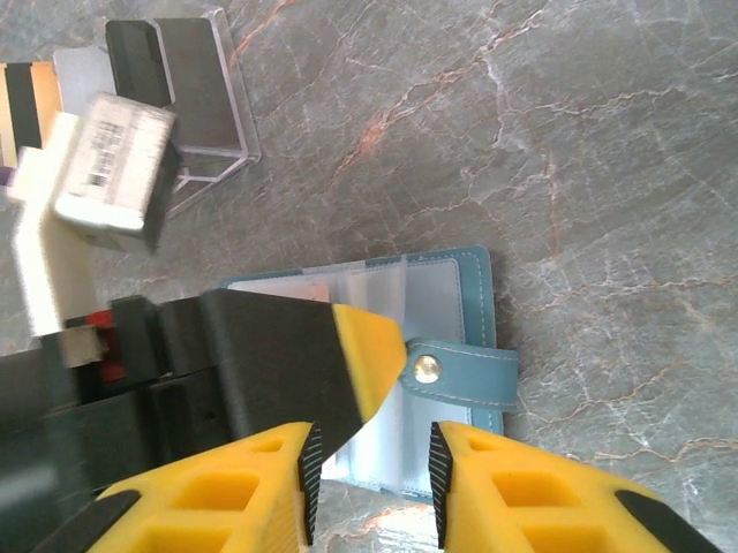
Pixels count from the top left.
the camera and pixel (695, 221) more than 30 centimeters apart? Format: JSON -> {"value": false}
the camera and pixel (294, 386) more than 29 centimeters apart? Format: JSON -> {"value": false}
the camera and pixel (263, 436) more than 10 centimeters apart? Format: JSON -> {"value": false}
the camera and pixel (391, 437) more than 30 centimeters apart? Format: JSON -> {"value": false}
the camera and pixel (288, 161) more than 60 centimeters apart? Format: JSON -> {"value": false}
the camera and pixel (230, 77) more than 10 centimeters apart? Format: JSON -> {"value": true}
